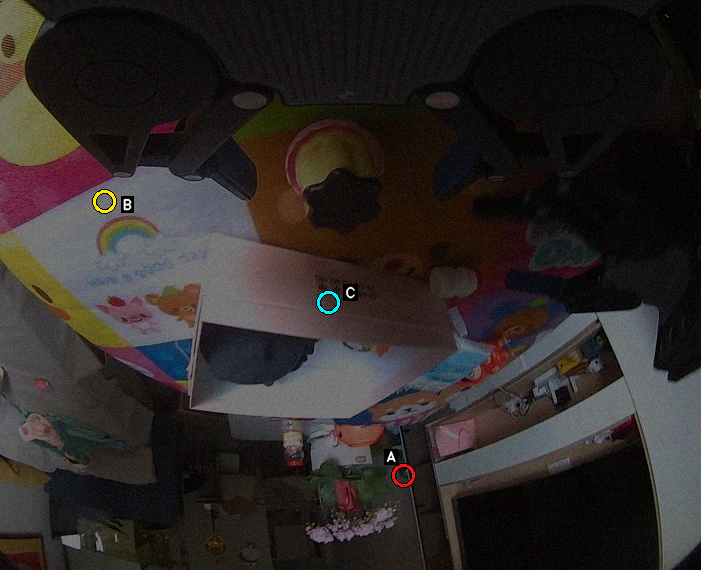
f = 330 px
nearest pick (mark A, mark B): mark B
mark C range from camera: 21.4 cm
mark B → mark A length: 321.6 cm
